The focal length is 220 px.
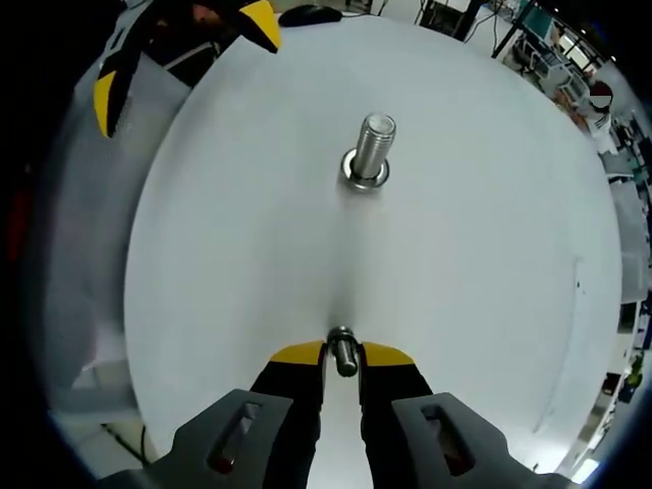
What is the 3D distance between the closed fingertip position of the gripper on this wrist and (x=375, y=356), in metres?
0.04

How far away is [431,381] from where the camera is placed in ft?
0.46

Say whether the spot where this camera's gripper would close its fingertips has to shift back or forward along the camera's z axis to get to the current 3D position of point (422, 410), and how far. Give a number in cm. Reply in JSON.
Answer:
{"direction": "back", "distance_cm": 7.6}

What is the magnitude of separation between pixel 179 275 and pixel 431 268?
20.3cm

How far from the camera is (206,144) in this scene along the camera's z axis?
16.5 cm

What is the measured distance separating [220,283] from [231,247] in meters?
0.03

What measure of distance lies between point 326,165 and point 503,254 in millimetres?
180

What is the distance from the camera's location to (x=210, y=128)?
0.549 ft

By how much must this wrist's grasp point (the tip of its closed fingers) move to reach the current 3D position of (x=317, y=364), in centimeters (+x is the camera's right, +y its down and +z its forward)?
(-1.1, -1.6, -4.8)

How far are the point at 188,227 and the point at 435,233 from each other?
0.20 metres

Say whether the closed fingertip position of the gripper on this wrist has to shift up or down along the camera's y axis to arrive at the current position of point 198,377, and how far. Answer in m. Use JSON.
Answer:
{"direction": "down", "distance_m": 0.048}

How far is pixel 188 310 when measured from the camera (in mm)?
142

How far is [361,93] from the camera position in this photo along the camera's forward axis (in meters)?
0.18

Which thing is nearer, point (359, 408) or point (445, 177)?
point (359, 408)

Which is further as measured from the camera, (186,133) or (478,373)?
(186,133)

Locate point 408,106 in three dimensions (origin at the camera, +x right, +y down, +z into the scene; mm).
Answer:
(76, -146, 178)

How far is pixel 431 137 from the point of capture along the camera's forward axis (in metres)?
0.17

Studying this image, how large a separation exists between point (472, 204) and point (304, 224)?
0.15 metres

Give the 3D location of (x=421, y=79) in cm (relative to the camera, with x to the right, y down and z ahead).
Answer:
(10.6, -20.5, 18.7)

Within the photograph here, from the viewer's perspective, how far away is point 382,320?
146 millimetres

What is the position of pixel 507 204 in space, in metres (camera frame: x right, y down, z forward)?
(0.179, -0.046, 0.166)

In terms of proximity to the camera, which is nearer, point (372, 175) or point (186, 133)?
point (372, 175)

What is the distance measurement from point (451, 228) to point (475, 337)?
0.318ft

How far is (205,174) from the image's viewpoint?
160 millimetres

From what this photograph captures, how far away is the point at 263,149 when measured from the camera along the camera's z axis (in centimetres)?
16.4
